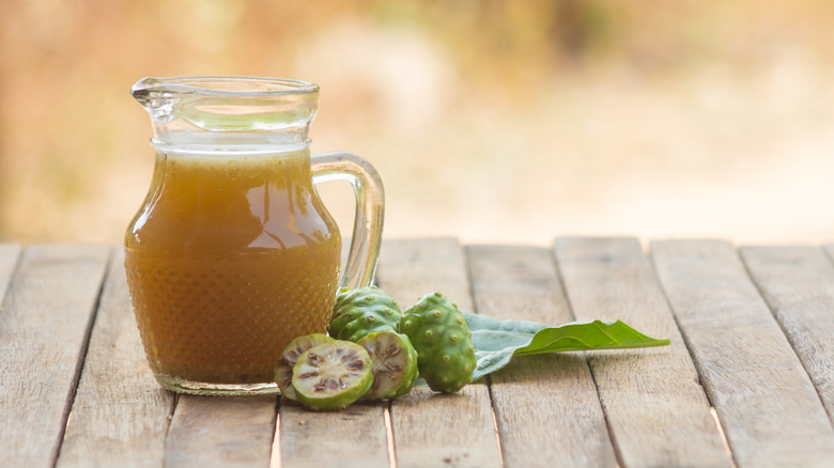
<question>What length does the green noni fruit at pixel (439, 342) have? Answer in a sentence.</question>
<answer>The estimate for the length of the green noni fruit at pixel (439, 342) is 5 cm.</answer>
<question>What would you say the width of the glass pitcher is? Answer in a sentence.</question>
<answer>For the glass pitcher, the width is 13 cm.</answer>
<question>How much is the width of the halved noni fruit at pixel (331, 375)? Answer in a sentence.</question>
<answer>From the image, the width of the halved noni fruit at pixel (331, 375) is estimated at 4 cm.</answer>
<question>What is the depth value of the green leaf? Answer in a sentence.</question>
<answer>The distance between the lens and the green leaf is 88 cm.</answer>
